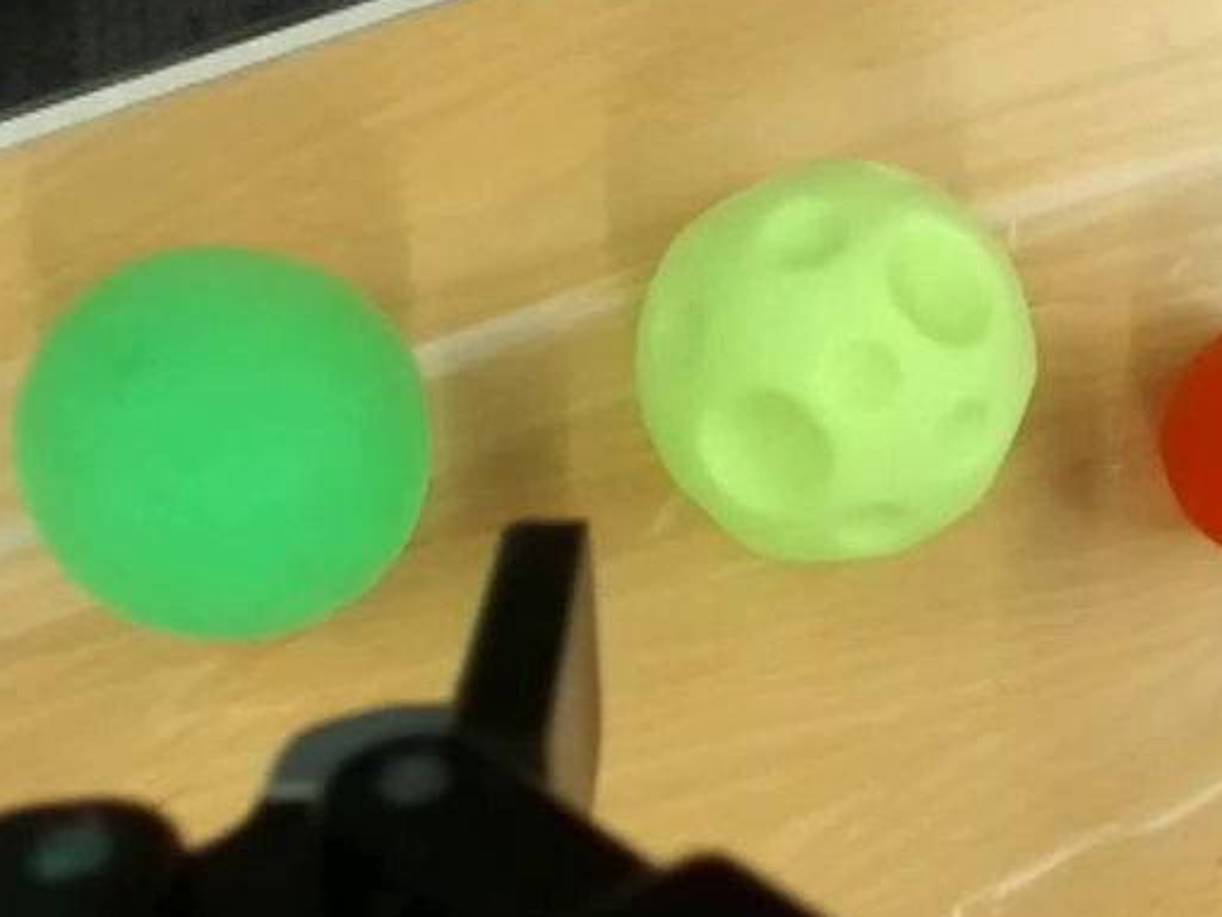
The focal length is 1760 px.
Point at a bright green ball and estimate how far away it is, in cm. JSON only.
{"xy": [224, 442], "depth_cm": 24.4}
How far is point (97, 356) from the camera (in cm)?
24.2
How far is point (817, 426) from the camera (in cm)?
25.9
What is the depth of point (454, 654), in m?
0.314
